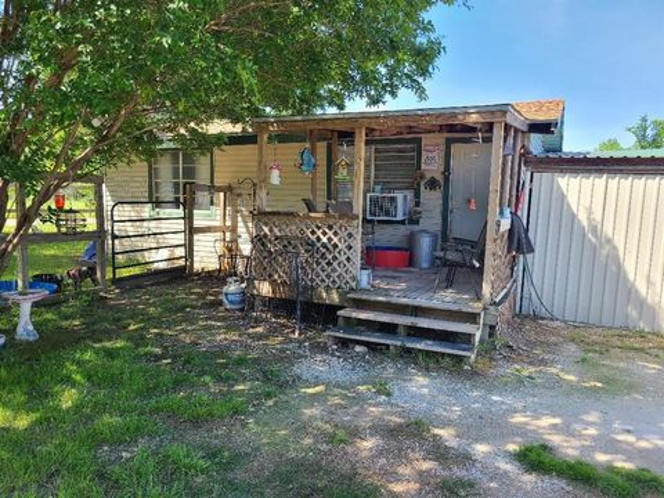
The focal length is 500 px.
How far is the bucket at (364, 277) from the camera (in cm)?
634.0
